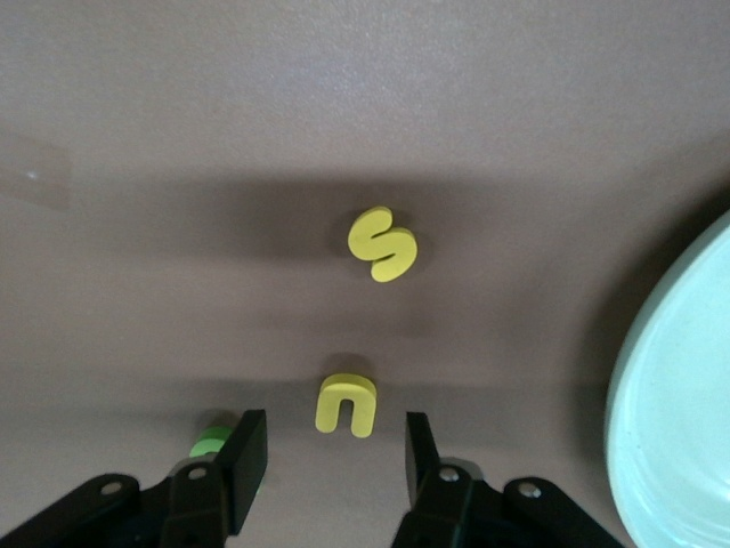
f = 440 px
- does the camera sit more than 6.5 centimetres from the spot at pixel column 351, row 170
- yes
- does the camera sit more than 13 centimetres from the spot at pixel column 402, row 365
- yes
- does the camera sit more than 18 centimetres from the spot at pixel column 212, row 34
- no
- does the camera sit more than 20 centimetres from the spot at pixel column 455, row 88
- no
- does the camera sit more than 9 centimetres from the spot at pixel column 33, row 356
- yes
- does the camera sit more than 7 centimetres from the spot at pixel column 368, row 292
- yes
